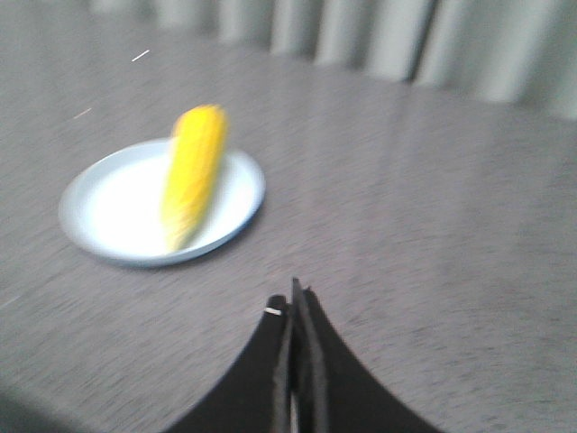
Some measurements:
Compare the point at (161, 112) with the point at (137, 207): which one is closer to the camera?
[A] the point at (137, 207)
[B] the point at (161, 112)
[A]
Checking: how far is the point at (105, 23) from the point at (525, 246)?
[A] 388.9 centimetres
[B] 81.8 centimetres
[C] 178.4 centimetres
[B]
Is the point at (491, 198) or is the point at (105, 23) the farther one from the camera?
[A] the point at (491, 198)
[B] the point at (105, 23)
[B]
